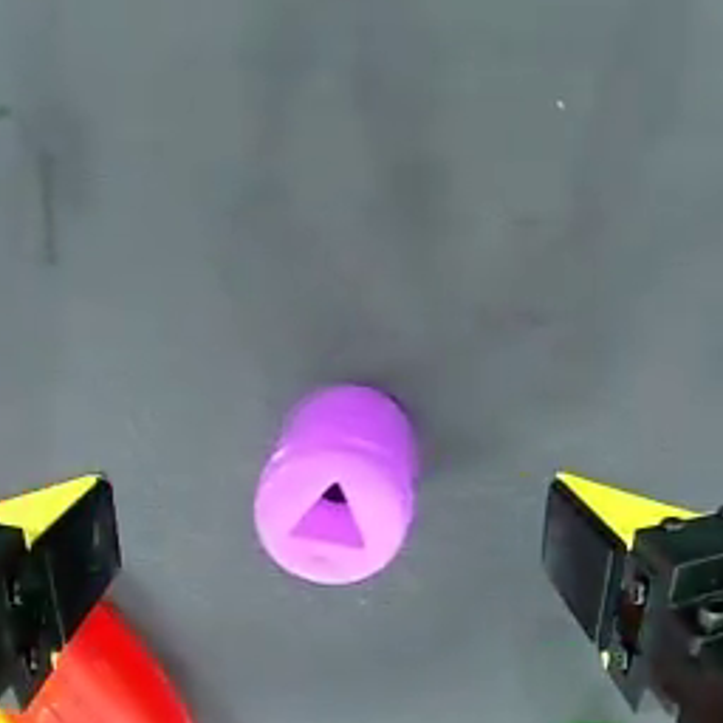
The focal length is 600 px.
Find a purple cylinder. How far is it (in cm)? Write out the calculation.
Pixel: (337, 481)
Opposite edges: (258, 485), (413, 485)
Size in the image = 413 - 258 = 155 px
Actual size: about 3.1 cm
Distance = focal length * actual size / size in the image = 600 * 3.1 / 155 = 12.0 cm
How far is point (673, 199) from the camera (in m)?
0.150
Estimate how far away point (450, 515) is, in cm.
15.7
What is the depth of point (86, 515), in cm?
9.9
